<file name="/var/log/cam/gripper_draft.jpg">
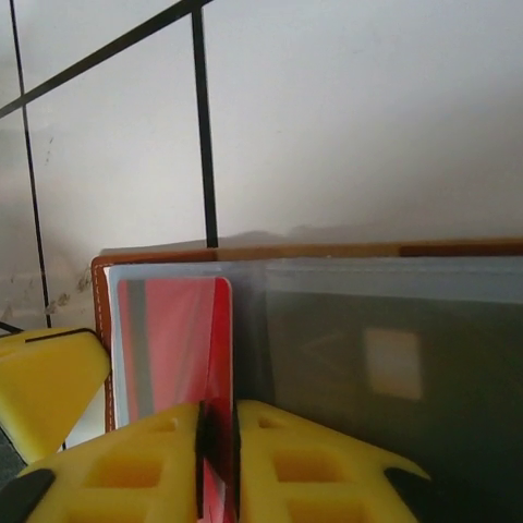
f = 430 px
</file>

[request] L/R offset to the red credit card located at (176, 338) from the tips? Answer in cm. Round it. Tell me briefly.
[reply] 1 cm left or so.
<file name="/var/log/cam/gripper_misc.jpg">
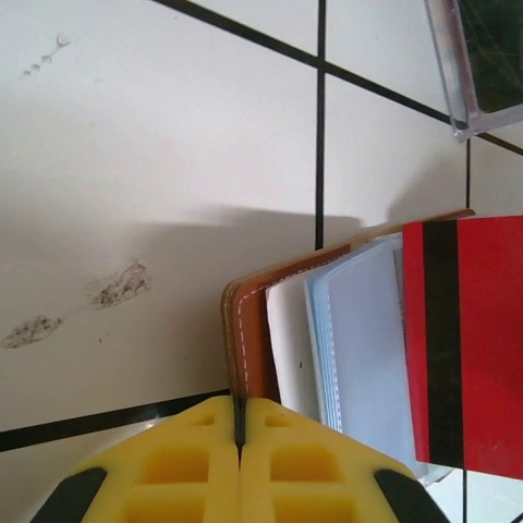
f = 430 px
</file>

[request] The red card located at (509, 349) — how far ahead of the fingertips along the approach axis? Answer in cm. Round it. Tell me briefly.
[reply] 4 cm more.
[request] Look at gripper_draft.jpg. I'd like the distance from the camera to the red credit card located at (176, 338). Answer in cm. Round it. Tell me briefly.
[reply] 11 cm.
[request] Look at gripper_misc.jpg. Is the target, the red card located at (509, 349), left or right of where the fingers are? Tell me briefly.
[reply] Right, judging by the image.
